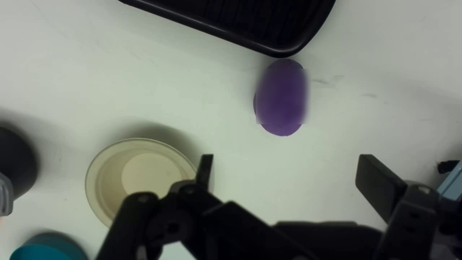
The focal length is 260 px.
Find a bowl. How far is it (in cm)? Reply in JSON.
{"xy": [138, 165], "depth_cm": 37.7}
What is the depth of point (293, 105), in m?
0.269
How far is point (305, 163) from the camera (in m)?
0.375
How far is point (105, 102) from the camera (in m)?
0.349
